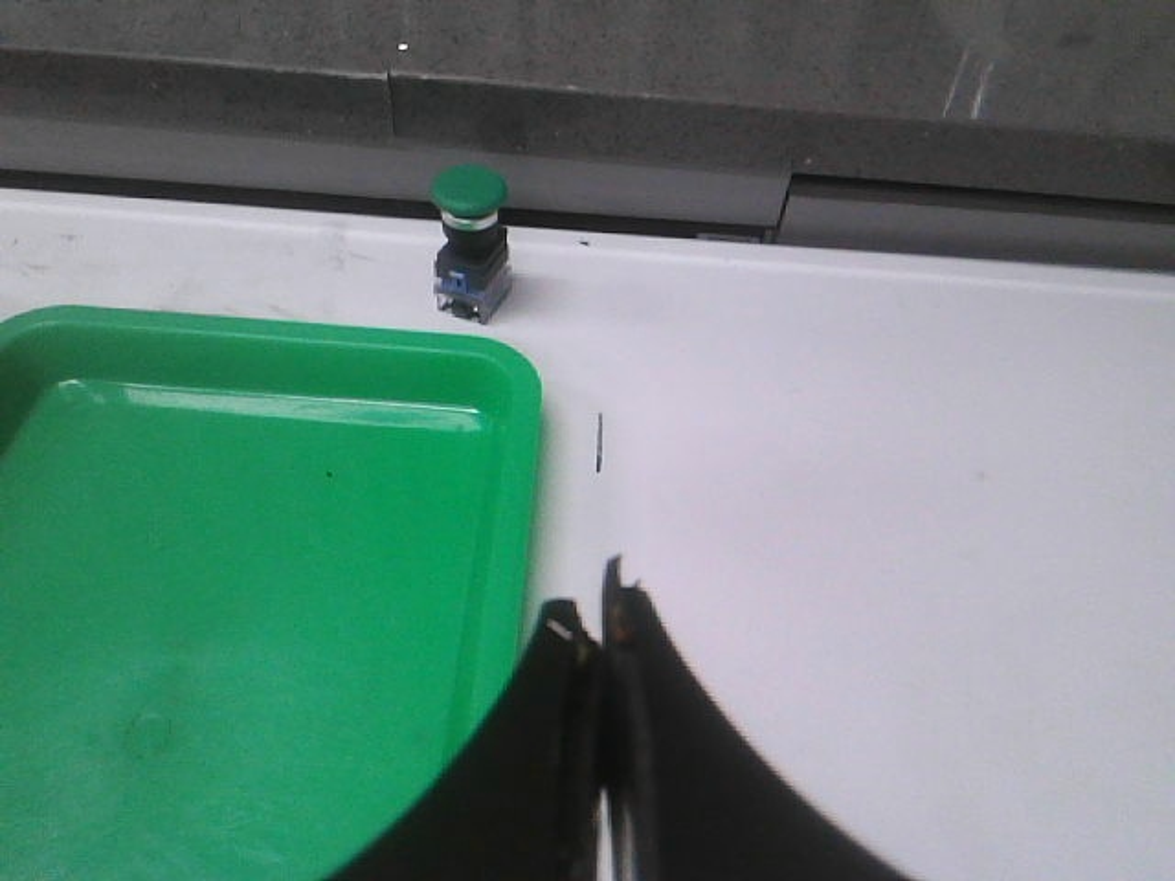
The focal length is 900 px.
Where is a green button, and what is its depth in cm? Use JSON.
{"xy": [467, 191], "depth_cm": 44.0}
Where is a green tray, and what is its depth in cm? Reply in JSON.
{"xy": [267, 518], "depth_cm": 39.4}
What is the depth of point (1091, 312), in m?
0.53
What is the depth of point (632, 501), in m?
0.42
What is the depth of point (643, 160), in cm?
50.2
